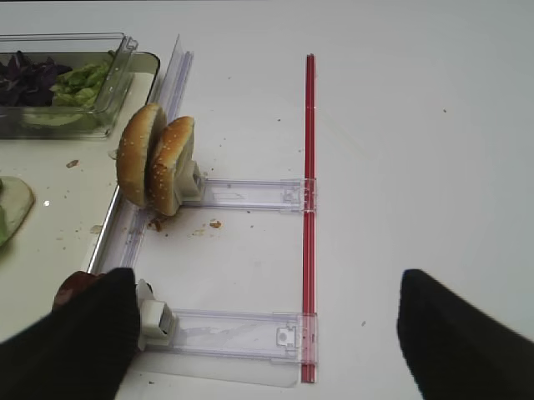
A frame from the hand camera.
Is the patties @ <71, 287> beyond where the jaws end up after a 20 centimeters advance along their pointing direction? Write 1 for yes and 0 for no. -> 0
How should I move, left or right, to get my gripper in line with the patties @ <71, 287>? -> My answer: left.
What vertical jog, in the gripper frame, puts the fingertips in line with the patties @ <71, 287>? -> The gripper should go 9.3 centimeters down.
